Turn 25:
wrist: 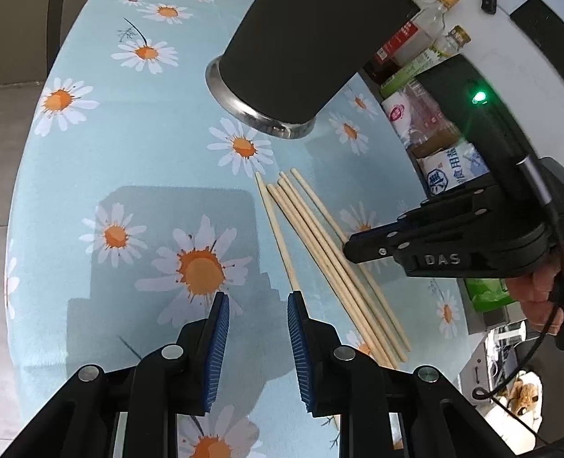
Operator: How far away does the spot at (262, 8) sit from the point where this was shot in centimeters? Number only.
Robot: 15.6
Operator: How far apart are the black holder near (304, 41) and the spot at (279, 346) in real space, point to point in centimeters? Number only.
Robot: 20.0
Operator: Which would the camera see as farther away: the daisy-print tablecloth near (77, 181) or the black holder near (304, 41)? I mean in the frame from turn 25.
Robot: black holder
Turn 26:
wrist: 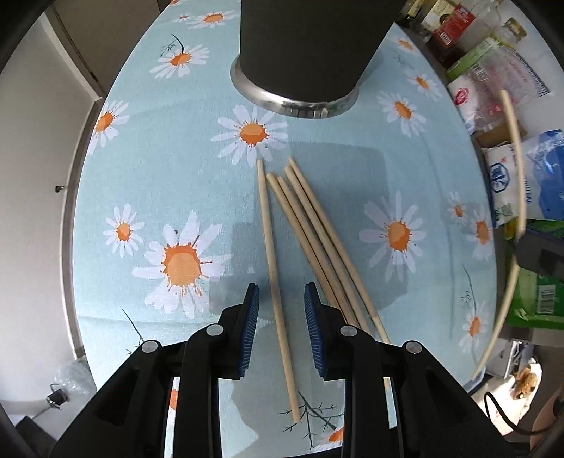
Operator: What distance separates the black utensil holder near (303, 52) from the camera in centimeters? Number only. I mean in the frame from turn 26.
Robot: 9.8
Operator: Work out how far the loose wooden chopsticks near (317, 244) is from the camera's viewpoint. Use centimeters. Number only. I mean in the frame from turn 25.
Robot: 20.3
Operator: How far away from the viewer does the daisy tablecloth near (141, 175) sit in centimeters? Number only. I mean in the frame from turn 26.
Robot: 13.0
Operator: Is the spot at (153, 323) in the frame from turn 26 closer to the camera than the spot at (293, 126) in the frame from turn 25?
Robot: Yes
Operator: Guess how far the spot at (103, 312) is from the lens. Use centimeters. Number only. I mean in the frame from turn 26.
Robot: 11.3
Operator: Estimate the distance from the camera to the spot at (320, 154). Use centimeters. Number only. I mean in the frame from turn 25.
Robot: 25.3
